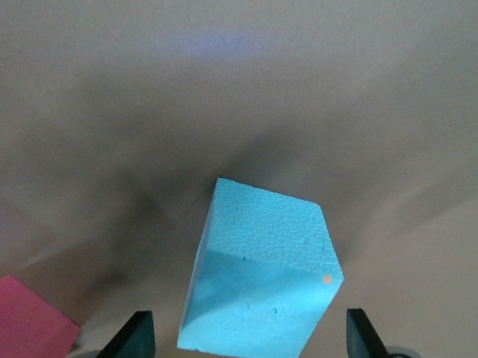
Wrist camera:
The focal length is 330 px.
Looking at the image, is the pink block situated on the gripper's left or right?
left
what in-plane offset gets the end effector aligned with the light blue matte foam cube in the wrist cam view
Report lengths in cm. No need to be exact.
1 centimetre to the right / 3 centimetres up
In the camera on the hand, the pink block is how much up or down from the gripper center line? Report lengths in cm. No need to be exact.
3 centimetres down
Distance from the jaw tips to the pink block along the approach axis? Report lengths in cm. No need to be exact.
3 centimetres
